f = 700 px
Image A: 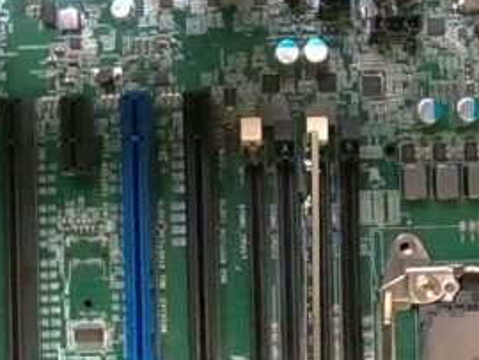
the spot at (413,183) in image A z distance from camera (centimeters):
22.5
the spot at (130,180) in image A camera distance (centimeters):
22.7
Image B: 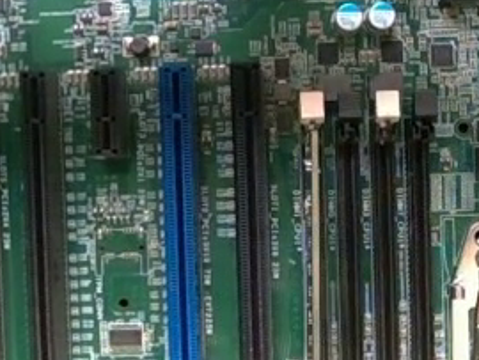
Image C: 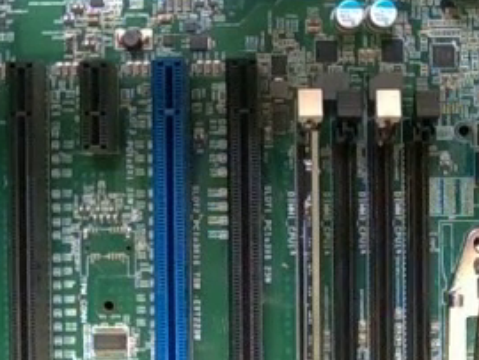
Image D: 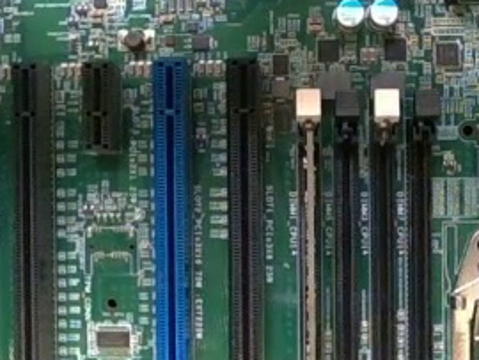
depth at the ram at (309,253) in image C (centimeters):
20.0
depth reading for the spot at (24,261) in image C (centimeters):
20.2
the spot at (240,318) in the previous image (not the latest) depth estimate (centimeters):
19.9
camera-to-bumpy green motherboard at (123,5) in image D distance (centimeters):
20.4
